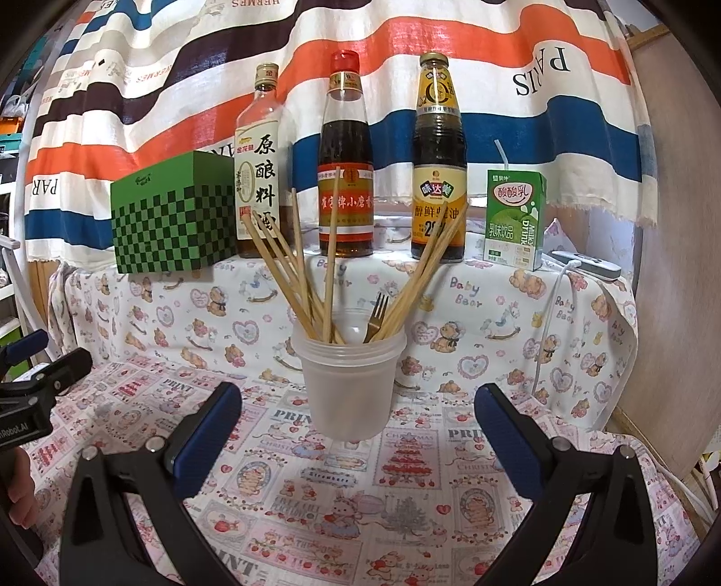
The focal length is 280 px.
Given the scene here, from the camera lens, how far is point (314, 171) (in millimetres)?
300

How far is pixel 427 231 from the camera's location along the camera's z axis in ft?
0.88

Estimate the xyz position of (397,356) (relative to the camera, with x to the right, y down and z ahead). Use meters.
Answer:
(0.030, 0.040, 0.211)

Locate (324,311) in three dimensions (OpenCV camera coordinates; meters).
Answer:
(-0.031, 0.007, 0.247)

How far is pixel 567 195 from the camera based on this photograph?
0.20m

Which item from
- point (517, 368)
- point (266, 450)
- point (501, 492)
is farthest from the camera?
point (517, 368)

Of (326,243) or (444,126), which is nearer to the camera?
(444,126)

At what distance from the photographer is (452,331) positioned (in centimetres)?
27.7

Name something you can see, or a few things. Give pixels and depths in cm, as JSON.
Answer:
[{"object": "cup", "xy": [349, 387], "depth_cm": 20.7}, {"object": "tabletop", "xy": [405, 505], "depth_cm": 16.1}, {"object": "gold fork", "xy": [376, 315], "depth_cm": 25.3}]

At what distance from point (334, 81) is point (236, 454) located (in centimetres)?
39.6

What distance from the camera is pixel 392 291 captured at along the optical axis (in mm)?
271

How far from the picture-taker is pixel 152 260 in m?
0.27

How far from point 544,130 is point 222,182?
39.3 cm

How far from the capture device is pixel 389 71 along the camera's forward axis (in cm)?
24.0

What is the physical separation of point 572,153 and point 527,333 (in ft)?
0.66

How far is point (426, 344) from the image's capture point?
11.27 inches

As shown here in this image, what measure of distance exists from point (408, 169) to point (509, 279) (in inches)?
6.41

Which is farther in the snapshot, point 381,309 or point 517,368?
point 517,368
